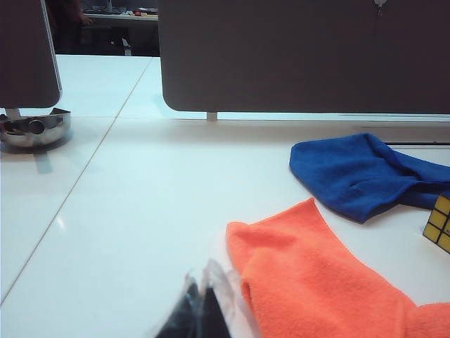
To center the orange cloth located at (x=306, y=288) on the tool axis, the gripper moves 7 cm to the right and 15 cm down.
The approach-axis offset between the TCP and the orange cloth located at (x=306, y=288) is 13 cm.
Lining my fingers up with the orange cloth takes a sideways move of 7 cm to the right.
